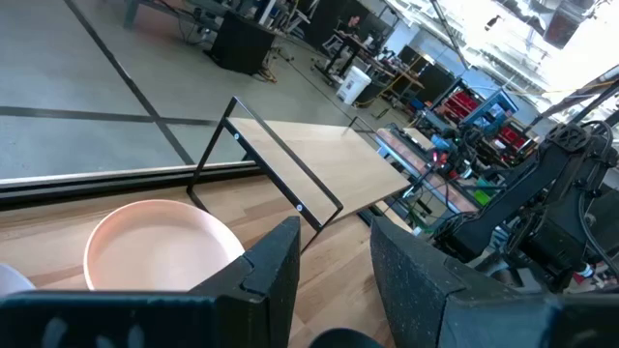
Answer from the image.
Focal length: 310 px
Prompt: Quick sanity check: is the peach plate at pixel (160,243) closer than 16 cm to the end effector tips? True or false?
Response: false

